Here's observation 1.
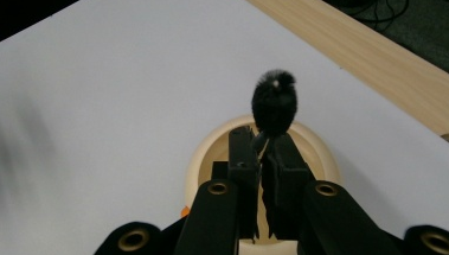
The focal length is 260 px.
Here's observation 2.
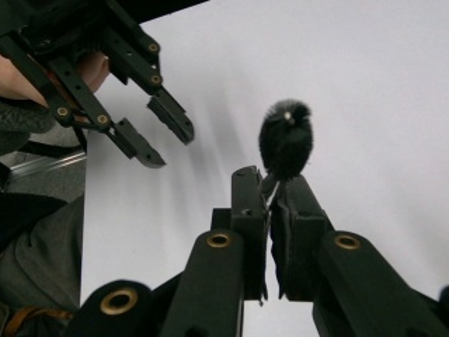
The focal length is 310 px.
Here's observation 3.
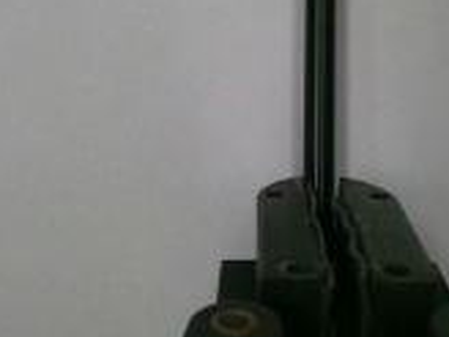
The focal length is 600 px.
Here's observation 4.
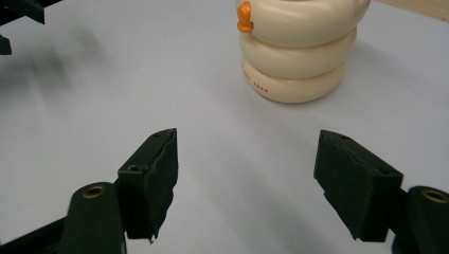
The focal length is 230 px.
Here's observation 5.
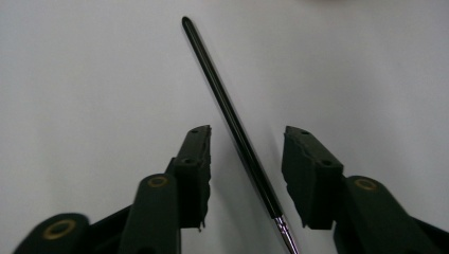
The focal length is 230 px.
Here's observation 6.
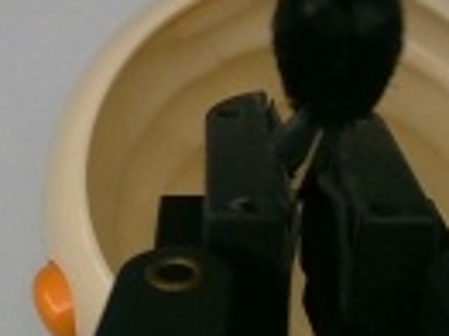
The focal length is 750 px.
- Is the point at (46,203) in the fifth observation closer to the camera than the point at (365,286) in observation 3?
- nope
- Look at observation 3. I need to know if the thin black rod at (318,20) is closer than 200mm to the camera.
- yep
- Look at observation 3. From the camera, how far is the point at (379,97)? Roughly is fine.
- about 132mm
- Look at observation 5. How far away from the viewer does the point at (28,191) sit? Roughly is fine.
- about 132mm
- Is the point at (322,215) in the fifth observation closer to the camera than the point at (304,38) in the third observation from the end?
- yep
